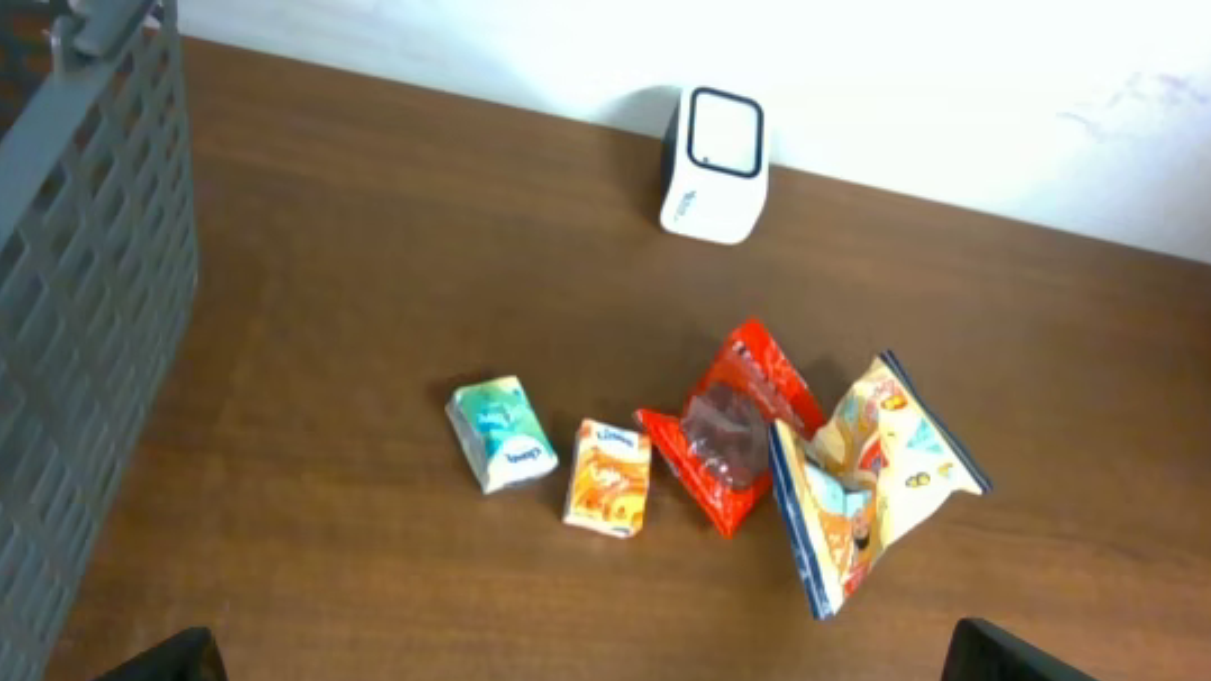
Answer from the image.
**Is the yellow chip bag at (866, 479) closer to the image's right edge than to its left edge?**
yes

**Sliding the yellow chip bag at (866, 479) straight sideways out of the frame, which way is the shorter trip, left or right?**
right

